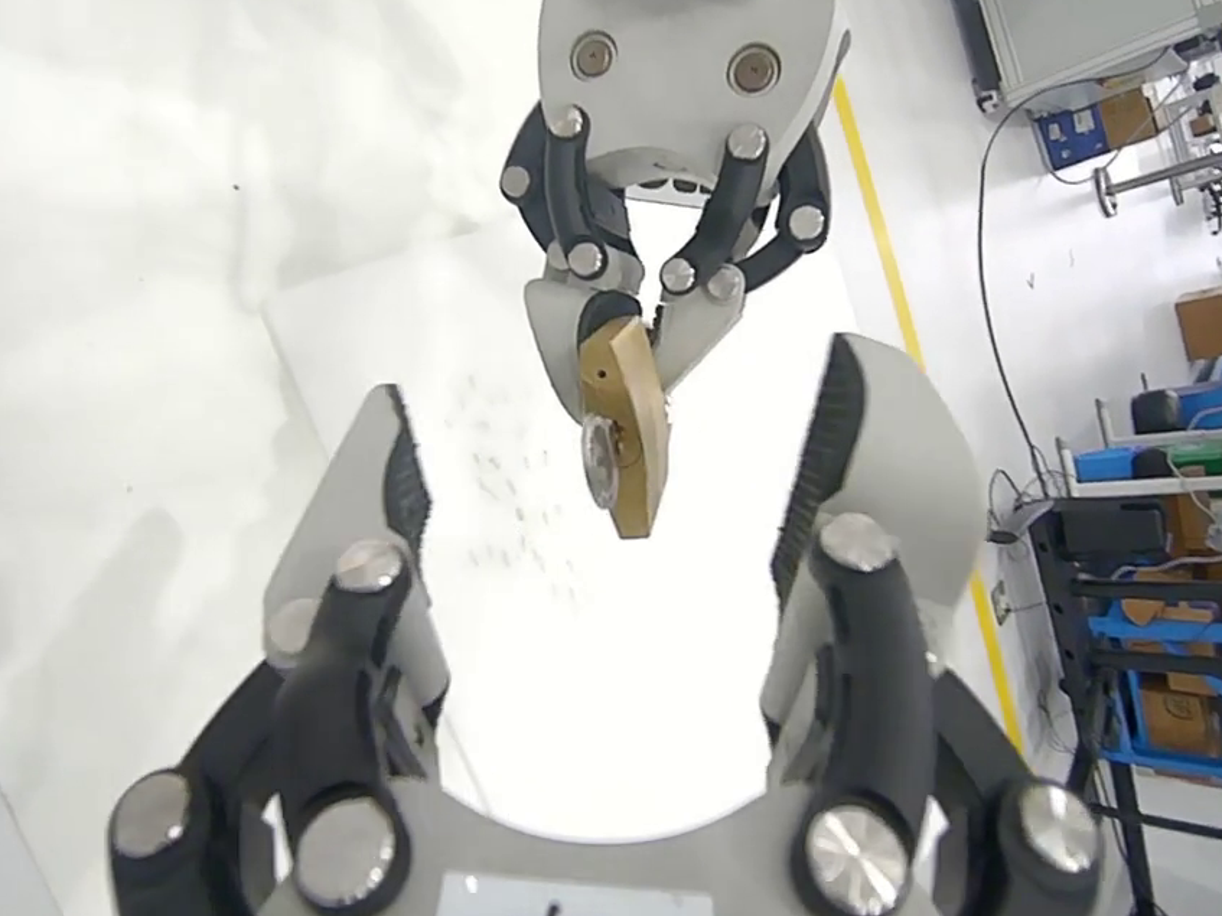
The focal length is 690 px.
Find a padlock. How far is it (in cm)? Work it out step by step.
Pixel: (626, 445)
Endpoints: (585, 430), (668, 424)
Size in the image = √((668 - 585)² + (430 - 424)²) = 83 px
True size ≈ 1.9 cm
Distance from the camera = focal length × true size / size in the image = 690 × 1.9 / 83 = 15.8 cm
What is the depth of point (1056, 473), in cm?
280.7
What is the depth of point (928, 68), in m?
2.637
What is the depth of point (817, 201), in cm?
16.1
